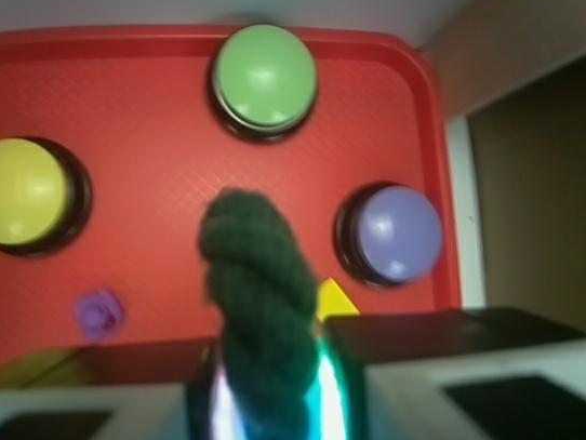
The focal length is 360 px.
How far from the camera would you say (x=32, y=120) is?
0.251m

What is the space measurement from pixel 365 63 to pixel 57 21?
24.5cm

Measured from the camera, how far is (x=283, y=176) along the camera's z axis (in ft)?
0.948

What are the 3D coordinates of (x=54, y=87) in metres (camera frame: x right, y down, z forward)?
(-0.181, -0.102, 0.257)

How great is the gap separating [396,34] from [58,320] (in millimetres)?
346

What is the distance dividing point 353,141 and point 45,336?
0.283 m

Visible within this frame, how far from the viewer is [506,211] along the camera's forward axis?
0.296 m

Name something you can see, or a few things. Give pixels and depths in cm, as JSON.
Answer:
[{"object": "red tray", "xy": [141, 94], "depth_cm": 27.1}]

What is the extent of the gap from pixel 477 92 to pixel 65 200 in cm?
29.8

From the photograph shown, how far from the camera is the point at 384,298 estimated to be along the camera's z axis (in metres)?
0.298

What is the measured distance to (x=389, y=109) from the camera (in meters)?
0.313

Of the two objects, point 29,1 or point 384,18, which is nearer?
point 29,1

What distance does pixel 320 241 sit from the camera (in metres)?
0.291

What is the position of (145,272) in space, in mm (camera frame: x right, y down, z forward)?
(-111, 40, 260)

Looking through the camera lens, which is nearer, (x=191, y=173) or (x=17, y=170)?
(x=17, y=170)

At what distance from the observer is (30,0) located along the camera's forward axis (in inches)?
8.81

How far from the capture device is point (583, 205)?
230 mm
